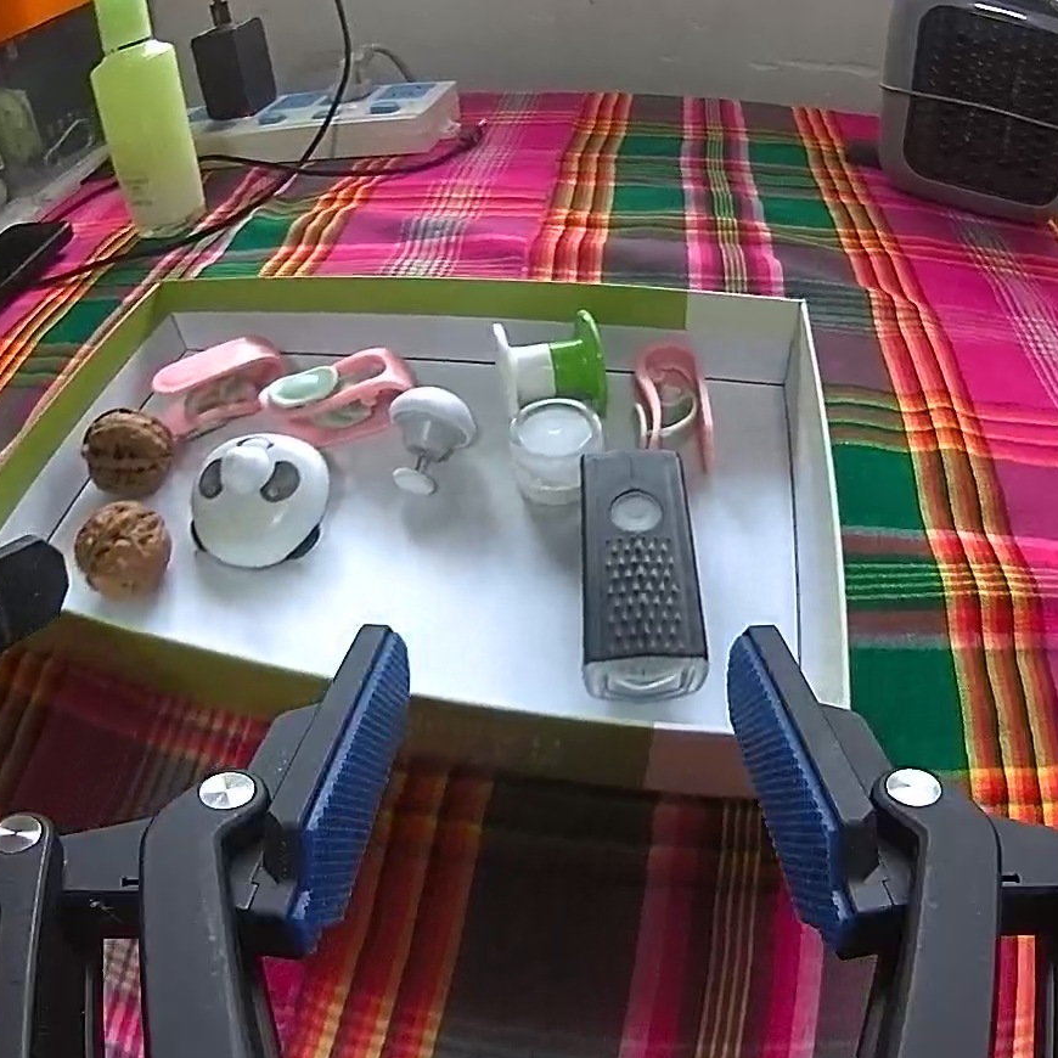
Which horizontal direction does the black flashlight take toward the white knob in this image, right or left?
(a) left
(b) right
(a) left
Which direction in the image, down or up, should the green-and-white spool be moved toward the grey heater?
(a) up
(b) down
(a) up
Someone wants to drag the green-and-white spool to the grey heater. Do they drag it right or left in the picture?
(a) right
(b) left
(a) right
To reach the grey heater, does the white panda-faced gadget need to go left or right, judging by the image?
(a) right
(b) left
(a) right
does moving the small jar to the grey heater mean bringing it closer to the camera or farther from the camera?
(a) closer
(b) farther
(b) farther
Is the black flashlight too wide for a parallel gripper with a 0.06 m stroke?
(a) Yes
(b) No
(b) No
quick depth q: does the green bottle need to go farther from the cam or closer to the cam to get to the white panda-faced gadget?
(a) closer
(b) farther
(a) closer
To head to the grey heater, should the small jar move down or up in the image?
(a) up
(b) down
(a) up
